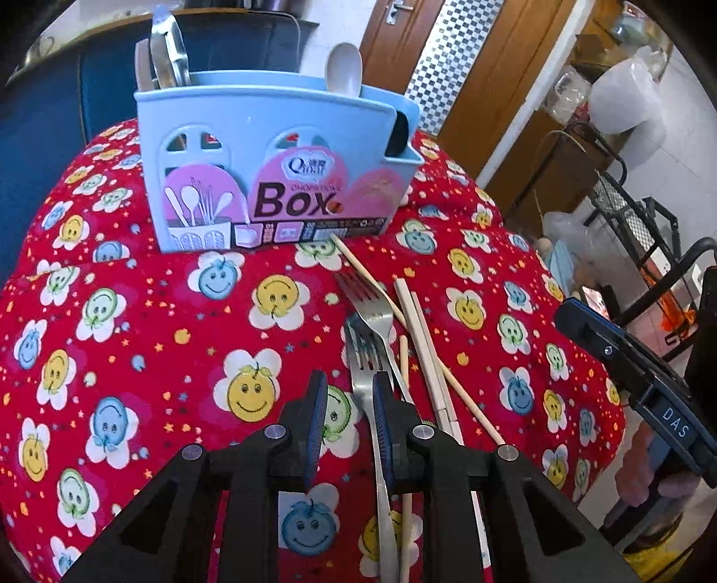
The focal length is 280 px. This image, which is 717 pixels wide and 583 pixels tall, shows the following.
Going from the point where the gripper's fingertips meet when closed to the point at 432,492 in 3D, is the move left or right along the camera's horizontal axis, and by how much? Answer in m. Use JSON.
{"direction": "right", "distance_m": 0.020}

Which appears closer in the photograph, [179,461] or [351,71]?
[179,461]

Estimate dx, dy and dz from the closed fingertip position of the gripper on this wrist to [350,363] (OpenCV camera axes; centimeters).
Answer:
(-0.1, -0.4, 2.0)

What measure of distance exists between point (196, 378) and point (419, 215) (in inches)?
10.35

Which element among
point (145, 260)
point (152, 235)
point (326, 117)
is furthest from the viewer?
point (152, 235)

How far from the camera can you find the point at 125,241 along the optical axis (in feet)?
0.54

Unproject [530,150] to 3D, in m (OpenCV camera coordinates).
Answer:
(0.805, -0.706, 0.911)

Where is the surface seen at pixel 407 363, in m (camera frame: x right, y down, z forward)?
(0.032, 0.033, 0.159)

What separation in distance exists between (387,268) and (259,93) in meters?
0.14

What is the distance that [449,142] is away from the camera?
1.25 meters

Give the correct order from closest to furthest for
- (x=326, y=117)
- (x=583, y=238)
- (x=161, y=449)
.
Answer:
(x=161, y=449), (x=326, y=117), (x=583, y=238)

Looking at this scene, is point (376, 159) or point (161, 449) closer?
point (161, 449)

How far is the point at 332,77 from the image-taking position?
13.9 centimetres

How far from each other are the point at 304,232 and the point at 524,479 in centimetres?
18.7

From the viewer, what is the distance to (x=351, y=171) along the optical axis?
0.522 ft

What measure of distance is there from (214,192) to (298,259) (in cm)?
7.3

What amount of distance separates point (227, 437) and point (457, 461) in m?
0.10

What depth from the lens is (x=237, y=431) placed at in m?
0.12

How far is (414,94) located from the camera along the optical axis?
109.3 centimetres

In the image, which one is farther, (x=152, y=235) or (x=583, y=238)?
(x=583, y=238)

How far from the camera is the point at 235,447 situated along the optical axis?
72 millimetres

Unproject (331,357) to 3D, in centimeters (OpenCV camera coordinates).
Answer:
(-1.1, 2.7, 15.1)

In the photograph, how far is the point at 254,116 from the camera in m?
0.11

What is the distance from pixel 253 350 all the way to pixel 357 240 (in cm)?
11.6

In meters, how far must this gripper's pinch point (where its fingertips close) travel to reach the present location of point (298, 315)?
0.05

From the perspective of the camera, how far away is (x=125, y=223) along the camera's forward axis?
16.6 cm

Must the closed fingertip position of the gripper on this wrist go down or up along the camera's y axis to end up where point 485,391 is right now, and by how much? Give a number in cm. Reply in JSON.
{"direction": "down", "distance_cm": 2.1}
